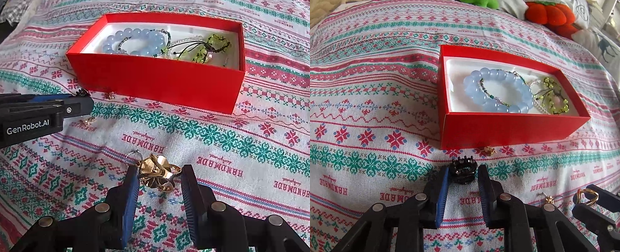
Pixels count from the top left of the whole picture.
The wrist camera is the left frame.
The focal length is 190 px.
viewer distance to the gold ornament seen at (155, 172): 5 inches
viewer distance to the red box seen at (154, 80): 7 inches
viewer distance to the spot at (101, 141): 7 inches
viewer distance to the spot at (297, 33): 10 inches
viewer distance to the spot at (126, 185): 4 inches
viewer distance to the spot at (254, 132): 6 inches
